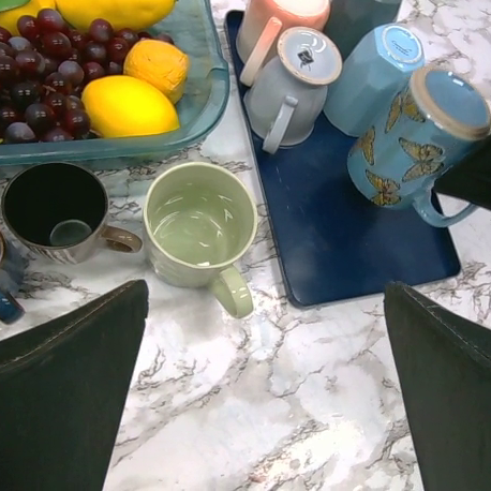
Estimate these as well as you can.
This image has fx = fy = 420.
If the arm adds an item to the left end of the row formed by the butterfly mug near [408, 142] and the green cup near [199, 218], which one does it go next to, the butterfly mug near [408, 142] or the green cup near [199, 218]?
the green cup

Suppose the frame gets spun around a half turn. Would the butterfly mug near [408, 142] then be to the right or left of the green cup near [199, 218]?
left

